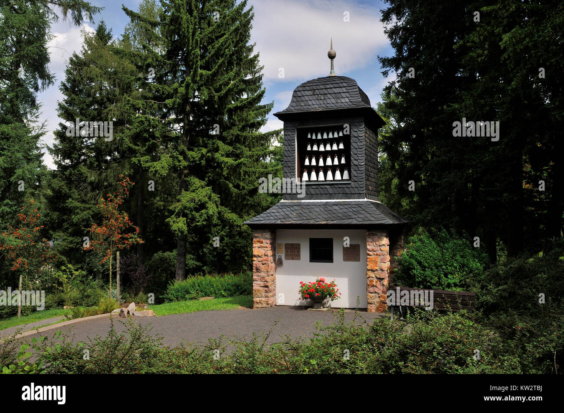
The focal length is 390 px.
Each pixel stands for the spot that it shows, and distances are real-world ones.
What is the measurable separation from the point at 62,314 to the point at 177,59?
12195 millimetres

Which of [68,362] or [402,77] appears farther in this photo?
[402,77]

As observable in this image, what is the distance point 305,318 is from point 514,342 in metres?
5.24

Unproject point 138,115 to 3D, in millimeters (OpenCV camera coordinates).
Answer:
(-6285, -3962, 16953)

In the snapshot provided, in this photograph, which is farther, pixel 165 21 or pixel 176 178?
pixel 176 178

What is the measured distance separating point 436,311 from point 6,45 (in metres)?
19.1

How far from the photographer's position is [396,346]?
15.8 feet

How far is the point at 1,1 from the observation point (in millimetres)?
16500

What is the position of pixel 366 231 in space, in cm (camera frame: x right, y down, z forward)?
(234, 70, 1074)

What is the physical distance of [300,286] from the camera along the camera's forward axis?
11.3 metres

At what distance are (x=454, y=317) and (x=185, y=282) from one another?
1211 cm

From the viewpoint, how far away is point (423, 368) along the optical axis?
450 centimetres

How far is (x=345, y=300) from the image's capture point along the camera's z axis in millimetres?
11078

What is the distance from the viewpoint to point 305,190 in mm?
12055

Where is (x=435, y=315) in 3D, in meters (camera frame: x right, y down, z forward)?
(2.92, 2.07, 7.38)

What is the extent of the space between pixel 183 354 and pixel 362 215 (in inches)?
267

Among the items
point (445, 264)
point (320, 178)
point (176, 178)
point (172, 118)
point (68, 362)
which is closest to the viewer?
point (68, 362)

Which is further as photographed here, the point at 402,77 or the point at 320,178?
the point at 402,77

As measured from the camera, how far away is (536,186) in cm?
1355

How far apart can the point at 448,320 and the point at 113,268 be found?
719 inches

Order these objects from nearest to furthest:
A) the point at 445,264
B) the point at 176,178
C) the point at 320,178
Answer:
1. the point at 445,264
2. the point at 320,178
3. the point at 176,178

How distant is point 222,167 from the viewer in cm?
1702

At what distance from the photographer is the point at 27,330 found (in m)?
10.1
